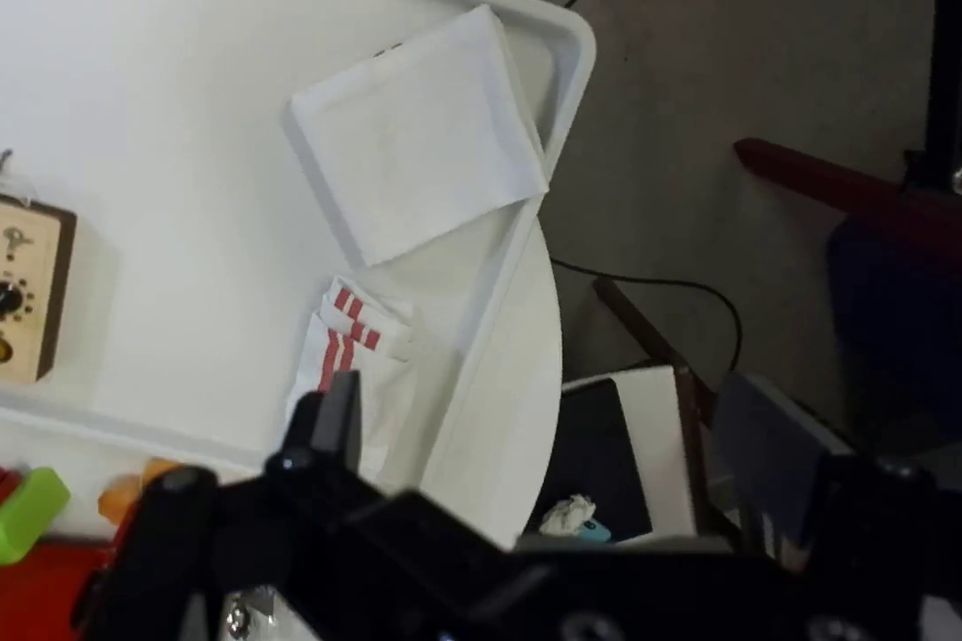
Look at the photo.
Q: Tell me how far it is between the white red-striped crumpled fabric cloth seen at (x=384, y=374) and the white squarish folded fabric cloth seen at (x=420, y=143). Give it in centimeters. Just the number.
A: 19.3
Q: how wide is the white squarish folded fabric cloth seen at (x=420, y=143), more than 10 cm? Answer yes or no.
A: yes
